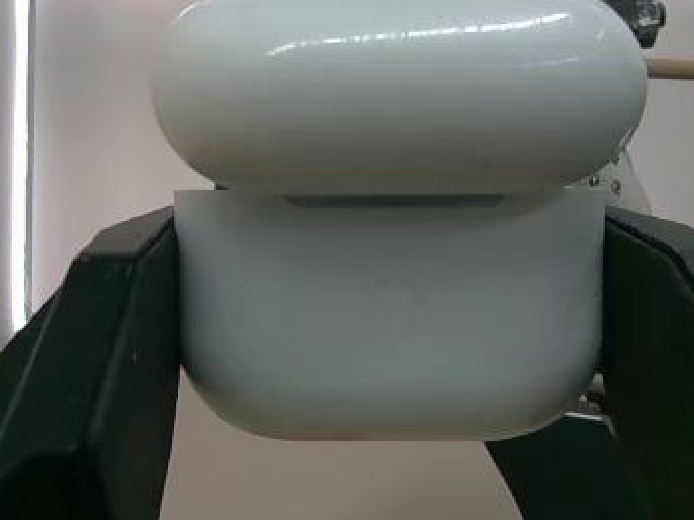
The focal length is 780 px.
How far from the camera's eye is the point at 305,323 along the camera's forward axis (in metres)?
0.089

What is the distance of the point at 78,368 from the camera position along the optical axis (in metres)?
0.065

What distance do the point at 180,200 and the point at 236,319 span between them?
0.016 m

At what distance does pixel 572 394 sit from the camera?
0.092 meters

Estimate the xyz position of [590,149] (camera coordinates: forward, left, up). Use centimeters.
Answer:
(7.9, -2.5, 1.1)

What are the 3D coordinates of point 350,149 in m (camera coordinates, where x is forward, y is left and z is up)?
(0.077, 0.000, 0.011)

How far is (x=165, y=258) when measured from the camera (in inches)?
3.46

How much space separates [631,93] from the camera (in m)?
0.078

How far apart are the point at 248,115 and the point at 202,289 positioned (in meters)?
0.024

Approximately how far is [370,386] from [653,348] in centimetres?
3.0

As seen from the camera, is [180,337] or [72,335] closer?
[72,335]

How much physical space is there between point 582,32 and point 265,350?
48 millimetres

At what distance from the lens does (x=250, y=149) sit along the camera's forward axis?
77 mm

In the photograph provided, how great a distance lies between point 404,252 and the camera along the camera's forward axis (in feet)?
0.290

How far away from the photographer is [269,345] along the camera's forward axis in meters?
0.090

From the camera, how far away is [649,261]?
83 mm

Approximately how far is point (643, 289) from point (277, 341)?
0.040m

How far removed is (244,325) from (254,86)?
2.9cm

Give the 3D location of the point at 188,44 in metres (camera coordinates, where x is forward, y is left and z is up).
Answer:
(0.075, 0.016, 0.022)
